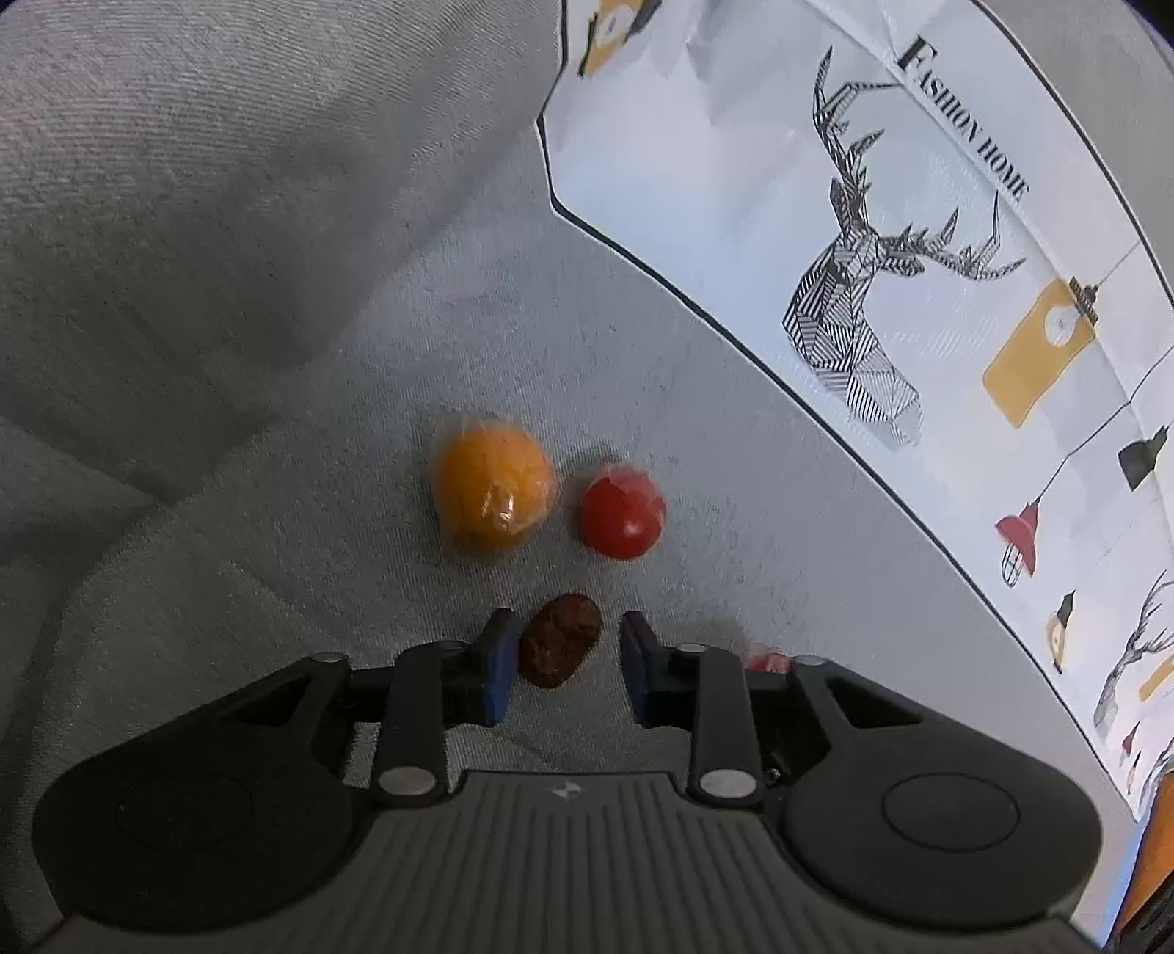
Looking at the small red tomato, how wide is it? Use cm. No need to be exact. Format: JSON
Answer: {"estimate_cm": 3}
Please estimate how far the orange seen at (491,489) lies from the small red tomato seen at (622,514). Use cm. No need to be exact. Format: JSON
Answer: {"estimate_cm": 5}
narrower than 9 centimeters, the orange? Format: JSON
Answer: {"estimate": true}
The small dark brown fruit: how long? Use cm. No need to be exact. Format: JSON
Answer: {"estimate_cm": 3}
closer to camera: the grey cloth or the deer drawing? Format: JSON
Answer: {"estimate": "grey cloth"}
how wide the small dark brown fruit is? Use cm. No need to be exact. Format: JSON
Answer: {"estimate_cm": 2}
